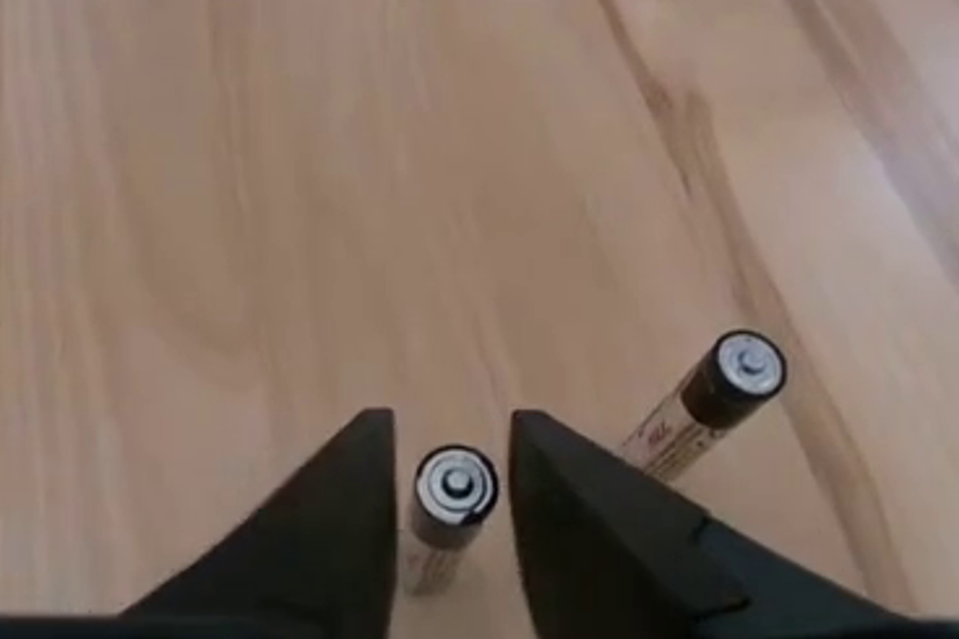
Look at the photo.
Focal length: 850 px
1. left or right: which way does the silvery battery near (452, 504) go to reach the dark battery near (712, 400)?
right
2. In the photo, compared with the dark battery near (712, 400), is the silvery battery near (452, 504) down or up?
down
